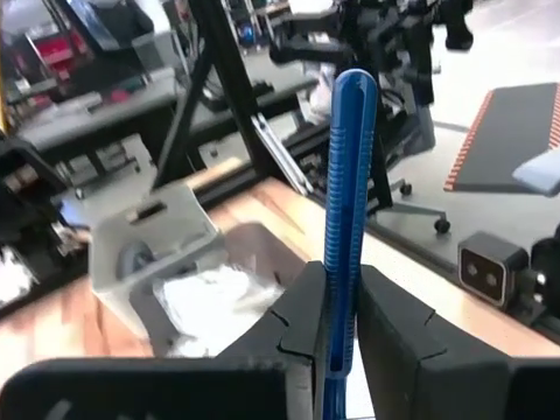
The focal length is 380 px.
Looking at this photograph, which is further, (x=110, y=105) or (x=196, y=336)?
(x=110, y=105)

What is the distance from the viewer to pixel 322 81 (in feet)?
2.868

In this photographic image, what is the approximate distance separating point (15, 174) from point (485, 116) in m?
2.672

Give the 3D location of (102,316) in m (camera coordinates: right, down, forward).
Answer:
(-0.218, 0.131, 0.476)

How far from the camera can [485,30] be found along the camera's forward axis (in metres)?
4.109

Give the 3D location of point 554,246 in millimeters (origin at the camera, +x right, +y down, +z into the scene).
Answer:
(426, 57, 553)

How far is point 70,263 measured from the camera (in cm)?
57.3

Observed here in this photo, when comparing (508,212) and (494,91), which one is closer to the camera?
(508,212)

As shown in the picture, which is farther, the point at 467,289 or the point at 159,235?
the point at 159,235

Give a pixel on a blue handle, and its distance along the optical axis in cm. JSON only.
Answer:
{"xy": [345, 175], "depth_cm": 9.1}

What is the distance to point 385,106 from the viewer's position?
0.726m

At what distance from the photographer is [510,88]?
105.16 inches

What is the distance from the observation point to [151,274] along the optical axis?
0.362m

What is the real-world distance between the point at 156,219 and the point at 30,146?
7.36 inches

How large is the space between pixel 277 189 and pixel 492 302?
1.249 ft

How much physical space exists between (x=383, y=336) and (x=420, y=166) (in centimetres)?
224.8

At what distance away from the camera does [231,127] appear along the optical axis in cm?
92.2

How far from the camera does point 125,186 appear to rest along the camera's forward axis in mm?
3339
